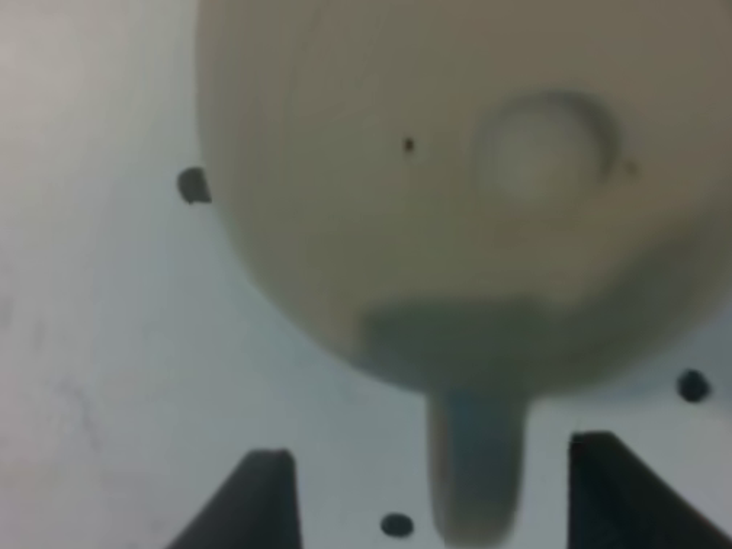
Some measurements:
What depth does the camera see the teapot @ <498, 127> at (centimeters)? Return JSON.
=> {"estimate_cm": 16.6}
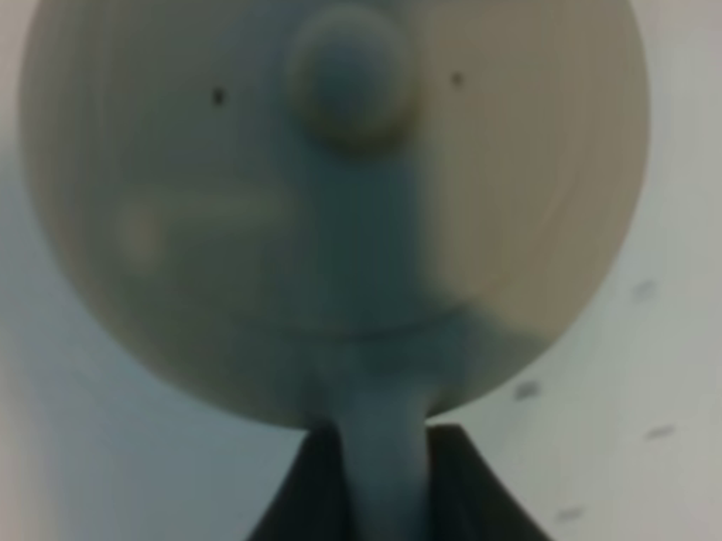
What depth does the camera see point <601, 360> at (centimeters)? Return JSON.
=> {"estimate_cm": 35.9}
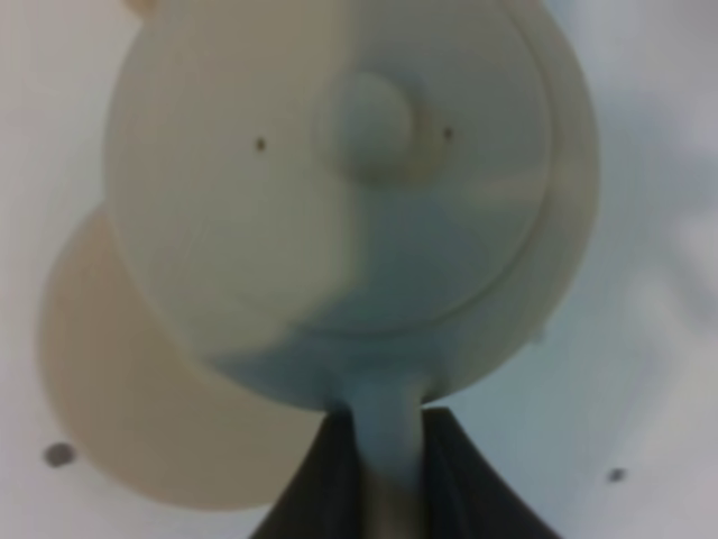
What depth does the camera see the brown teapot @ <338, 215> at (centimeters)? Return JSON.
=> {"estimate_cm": 13.2}
